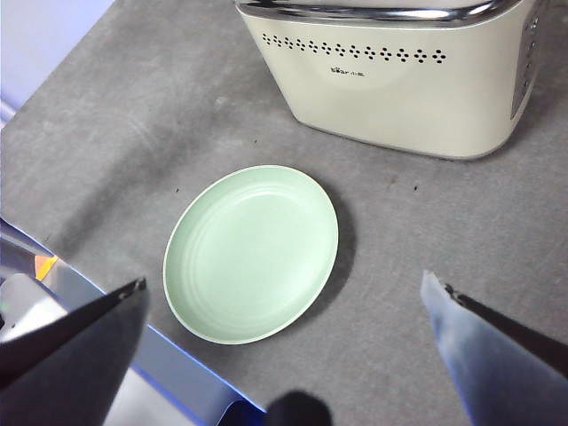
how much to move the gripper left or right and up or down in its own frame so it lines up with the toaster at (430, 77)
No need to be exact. 107 mm to the right; 57 mm up.
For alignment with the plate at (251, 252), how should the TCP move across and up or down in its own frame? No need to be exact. 42 mm to the left; 127 mm down.
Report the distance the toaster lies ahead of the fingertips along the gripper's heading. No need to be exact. 207 mm.
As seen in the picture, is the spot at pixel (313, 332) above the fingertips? No.
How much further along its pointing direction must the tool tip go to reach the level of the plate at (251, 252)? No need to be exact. 275 mm.
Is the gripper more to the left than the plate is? No.
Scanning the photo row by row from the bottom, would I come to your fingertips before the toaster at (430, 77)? Yes.
